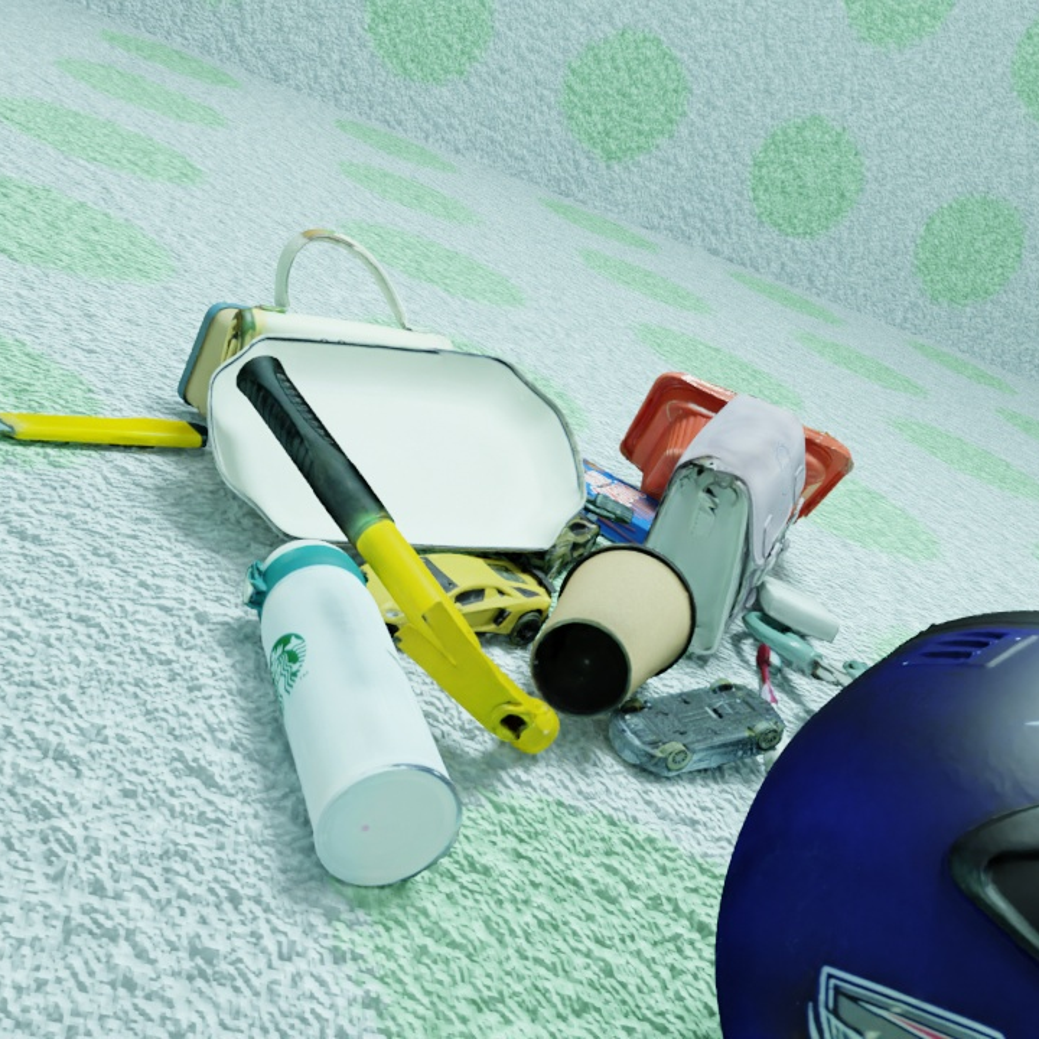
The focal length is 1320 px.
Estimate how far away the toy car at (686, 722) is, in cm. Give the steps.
Opposite edges: (614, 748), (777, 711)
Physical size across the view: about 10.3 cm
Size in the image = sqrt((777 - 614)^2 + (748 - 711)^2) = 167 px
Depth = focal length * physical size / size in the image = 1320 * 10.3 / 167 = 81.4 cm
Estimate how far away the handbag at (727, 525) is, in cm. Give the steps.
Opposite edges: (798, 420), (689, 650)
Physical size across the view: about 19.4 cm
Size in the image = sqrt((798 - 689)^2 + (650 - 420)^2) = 255 px
Depth = focal length * physical size / size in the image = 1320 * 19.4 / 255 = 100.4 cm
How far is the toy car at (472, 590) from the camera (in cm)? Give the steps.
Opposite edges: (367, 587), (551, 605)
Physical size across the view: about 11.8 cm
Size in the image = sqrt((551 - 367)^2 + (605 - 587)^2) = 185 px
Depth = focal length * physical size / size in the image = 1320 * 11.8 / 185 = 84.2 cm
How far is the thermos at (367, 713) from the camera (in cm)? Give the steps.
Opposite edges: (293, 541), (404, 879)
Physical size across the view: about 18.0 cm
Size in the image = sqrt((404 - 293)^2 + (879 - 541)^2) = 356 px
Depth = focal length * physical size / size in the image = 1320 * 18.0 / 356 = 66.7 cm
